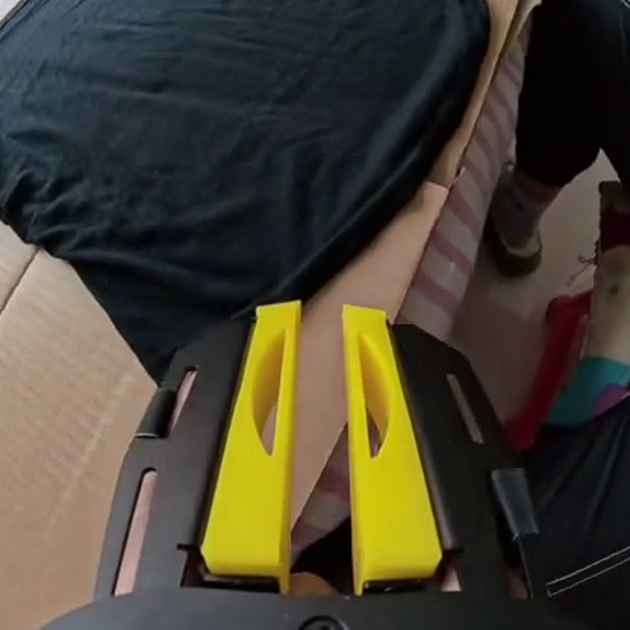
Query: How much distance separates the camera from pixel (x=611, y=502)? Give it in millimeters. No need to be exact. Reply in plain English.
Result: Measured from the camera, pixel (x=611, y=502) is 301 mm away.
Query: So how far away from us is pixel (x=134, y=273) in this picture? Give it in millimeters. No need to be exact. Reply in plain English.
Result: Pixel (x=134, y=273) has a depth from the camera of 343 mm.
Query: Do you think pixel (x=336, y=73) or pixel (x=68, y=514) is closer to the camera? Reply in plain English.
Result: In the depth comparison of pixel (x=336, y=73) and pixel (x=68, y=514), the closer one is pixel (x=68, y=514).
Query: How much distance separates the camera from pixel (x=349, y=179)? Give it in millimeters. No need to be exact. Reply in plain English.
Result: The camera sees pixel (x=349, y=179) at a depth of 354 mm.
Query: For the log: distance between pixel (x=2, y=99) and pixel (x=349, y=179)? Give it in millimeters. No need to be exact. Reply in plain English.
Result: The distance separating pixel (x=2, y=99) and pixel (x=349, y=179) is roughly 517 mm.
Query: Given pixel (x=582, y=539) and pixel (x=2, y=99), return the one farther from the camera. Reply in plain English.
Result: Between pixel (x=582, y=539) and pixel (x=2, y=99), the greater distance from the camera belongs to pixel (x=2, y=99).
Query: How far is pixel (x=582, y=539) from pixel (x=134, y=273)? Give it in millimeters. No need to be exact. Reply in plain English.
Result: The real-world distance between pixel (x=582, y=539) and pixel (x=134, y=273) is approximately 437 mm.
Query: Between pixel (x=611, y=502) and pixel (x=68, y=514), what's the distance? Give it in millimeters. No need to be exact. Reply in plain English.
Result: In the real scene, pixel (x=611, y=502) and pixel (x=68, y=514) are separated by 457 mm, point to point.
